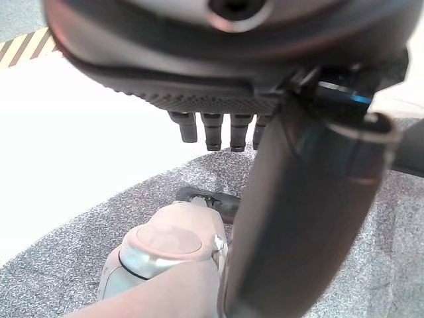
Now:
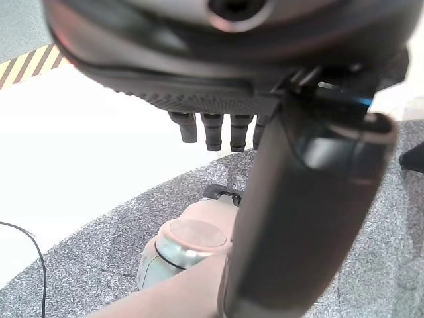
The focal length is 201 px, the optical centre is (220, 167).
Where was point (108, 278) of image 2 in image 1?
[72, 293]
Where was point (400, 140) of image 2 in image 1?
hidden
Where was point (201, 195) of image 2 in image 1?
[173, 199]
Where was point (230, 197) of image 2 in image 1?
[203, 199]
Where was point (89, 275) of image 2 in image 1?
[50, 291]
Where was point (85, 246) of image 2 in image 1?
[44, 259]
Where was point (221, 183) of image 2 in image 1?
[194, 185]
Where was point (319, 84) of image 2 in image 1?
on the gripper
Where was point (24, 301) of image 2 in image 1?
out of view
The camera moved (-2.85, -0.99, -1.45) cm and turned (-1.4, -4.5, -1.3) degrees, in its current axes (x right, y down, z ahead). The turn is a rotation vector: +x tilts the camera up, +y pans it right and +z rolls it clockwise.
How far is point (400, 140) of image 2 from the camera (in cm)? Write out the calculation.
Same point in image 1: hidden, so can't triangulate
Depth ≈ 52.7 cm
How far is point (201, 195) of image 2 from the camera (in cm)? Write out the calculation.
Same point in image 1: (173, 199)
Lens distortion: small
Corrected for the turn = (173, 199) rotated by (1.4, 4.5, 1.3) degrees = (189, 193)
Disparity in x = 189 − 201 = -12 px
Pixels from centre = 189 − 220 = -31 px
Depth = (focal length × move right − pixels from centre × move ahead) ÷ disparity = (201 × (-2.85) − (-31) × (-1.45)) ÷ (-12) = (-572.85 − 44.95) ÷ (-12) = -617.8 ÷ (-12) = 51.5 cm
